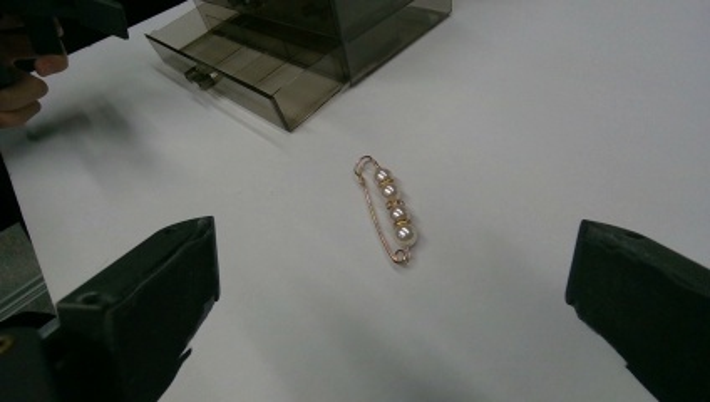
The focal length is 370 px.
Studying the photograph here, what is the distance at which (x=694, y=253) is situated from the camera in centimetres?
14.7

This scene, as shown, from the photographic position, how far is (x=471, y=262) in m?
0.167

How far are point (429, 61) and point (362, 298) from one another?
0.200 meters

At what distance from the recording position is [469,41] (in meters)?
0.291

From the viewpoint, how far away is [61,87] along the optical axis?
0.406 metres

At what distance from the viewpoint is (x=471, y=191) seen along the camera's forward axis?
19.3 centimetres

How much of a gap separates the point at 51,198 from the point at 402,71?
28.4cm

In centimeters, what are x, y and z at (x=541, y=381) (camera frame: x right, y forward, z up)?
(6.8, 13.1, -6.5)

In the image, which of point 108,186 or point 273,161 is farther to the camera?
point 108,186

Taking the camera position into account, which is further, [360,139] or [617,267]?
[360,139]

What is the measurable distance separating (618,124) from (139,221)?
0.961 feet

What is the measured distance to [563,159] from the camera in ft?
0.632

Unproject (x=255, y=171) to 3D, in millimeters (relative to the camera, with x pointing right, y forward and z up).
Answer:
(-66, 242, 19)

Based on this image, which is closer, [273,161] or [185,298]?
[185,298]

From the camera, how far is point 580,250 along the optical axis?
0.083 metres

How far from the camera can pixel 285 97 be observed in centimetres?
24.8

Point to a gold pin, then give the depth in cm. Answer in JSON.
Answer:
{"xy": [391, 211], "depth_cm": 18.9}

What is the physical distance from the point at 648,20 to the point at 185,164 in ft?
1.135
